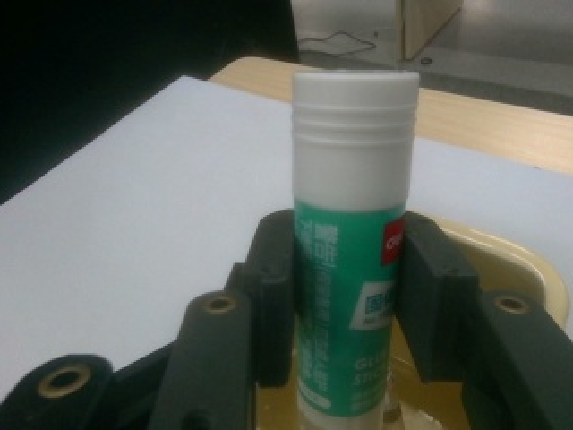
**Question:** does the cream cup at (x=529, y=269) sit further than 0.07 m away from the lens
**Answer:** yes

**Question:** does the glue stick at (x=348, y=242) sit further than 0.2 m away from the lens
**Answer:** no

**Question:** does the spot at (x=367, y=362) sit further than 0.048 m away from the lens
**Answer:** yes

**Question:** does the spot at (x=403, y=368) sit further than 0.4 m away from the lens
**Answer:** no

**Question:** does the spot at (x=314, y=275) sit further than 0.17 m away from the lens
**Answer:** no

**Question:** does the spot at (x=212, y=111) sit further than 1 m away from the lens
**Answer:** no

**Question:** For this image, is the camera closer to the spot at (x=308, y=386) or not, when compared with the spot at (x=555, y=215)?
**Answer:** yes

